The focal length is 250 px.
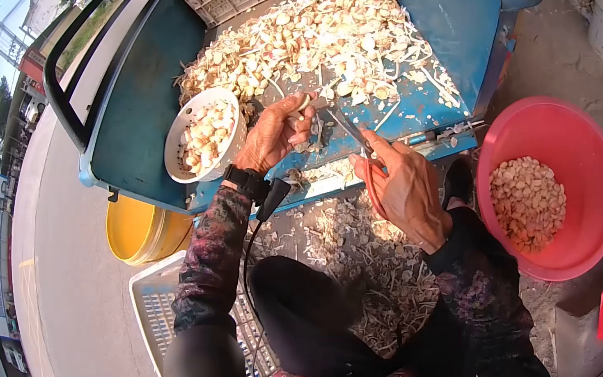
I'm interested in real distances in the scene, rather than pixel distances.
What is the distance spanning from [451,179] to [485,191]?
31.2cm

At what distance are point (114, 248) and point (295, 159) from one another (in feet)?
2.210

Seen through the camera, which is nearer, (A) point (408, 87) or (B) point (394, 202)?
(B) point (394, 202)

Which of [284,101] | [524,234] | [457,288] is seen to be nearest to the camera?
[457,288]

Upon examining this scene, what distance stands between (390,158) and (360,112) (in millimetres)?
192

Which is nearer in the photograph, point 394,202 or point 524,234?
point 394,202

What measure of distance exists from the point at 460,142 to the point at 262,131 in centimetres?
32.0

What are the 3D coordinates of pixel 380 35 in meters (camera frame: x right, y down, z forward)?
(0.162, -0.326, 0.448)

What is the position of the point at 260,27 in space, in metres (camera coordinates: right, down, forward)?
(-0.106, -0.381, 0.509)

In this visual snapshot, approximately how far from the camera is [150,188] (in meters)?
0.444

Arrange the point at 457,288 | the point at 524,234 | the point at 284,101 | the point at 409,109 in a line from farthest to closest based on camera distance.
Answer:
the point at 524,234, the point at 409,109, the point at 284,101, the point at 457,288

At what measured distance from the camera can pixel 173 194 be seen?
1.653ft

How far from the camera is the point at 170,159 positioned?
0.500 metres

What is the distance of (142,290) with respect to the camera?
2.118ft

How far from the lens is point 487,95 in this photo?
0.291 meters

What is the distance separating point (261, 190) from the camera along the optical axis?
368 millimetres

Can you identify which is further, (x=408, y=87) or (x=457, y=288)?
(x=408, y=87)

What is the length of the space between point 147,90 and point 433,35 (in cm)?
64.6

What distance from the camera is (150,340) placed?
567 mm

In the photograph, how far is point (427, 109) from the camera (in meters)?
0.381

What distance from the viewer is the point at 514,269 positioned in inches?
9.92

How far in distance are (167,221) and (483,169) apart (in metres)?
0.739

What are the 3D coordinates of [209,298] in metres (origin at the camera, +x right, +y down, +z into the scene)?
(-0.116, 0.136, 0.278)
